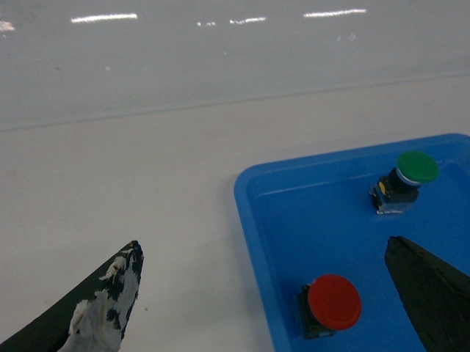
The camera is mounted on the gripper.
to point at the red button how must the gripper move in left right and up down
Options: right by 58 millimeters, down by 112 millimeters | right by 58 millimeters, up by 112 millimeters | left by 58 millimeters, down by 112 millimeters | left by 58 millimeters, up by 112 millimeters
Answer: right by 58 millimeters, down by 112 millimeters
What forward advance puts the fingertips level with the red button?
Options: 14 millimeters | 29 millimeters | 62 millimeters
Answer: 62 millimeters
